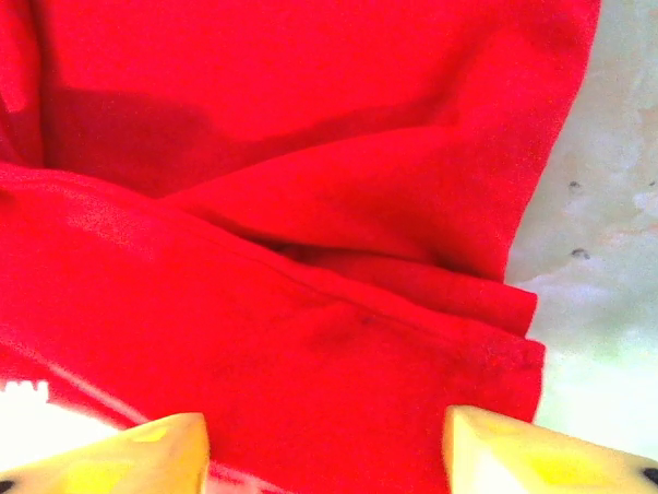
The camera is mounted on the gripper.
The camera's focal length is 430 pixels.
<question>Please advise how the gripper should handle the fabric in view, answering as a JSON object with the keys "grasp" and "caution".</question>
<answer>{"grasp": "Pinch a raised fold or a free edge of the fabric between the two fingers.", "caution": "Lift slowly so that the layers do not slip or bunch up."}</answer>
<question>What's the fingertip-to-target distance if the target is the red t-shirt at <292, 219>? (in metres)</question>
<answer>Around 0.052 meters.</answer>
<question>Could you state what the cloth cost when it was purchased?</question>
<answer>The purchase price of the cloth cannot be determined from the photo.</answer>
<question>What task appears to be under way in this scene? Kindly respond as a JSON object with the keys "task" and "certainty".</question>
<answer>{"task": "Handling a piece of cloth with a gripper, possibly to fold or spread it", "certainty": "moderate"}</answer>
